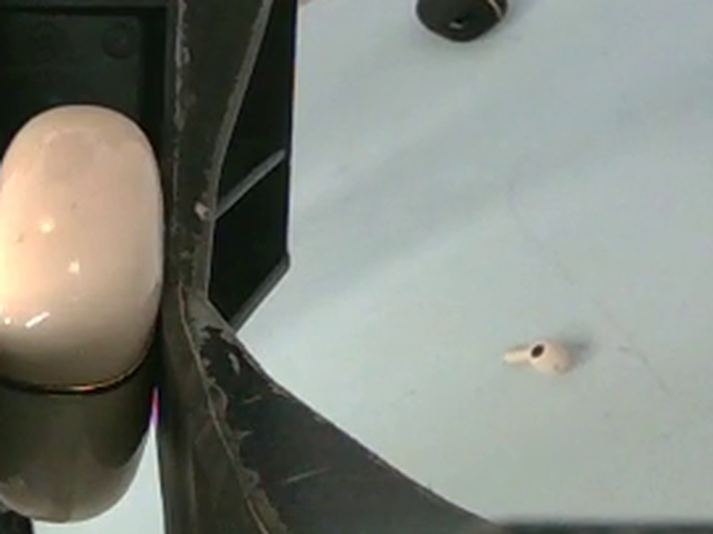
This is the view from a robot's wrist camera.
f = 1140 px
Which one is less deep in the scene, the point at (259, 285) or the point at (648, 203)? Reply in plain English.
Closer: the point at (259, 285)

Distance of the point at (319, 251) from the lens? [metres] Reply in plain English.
0.655 m or so.

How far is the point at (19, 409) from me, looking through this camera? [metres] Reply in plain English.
Roughly 0.124 m from the viewpoint.

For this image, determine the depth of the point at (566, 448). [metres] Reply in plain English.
Roughly 0.535 m from the viewpoint.

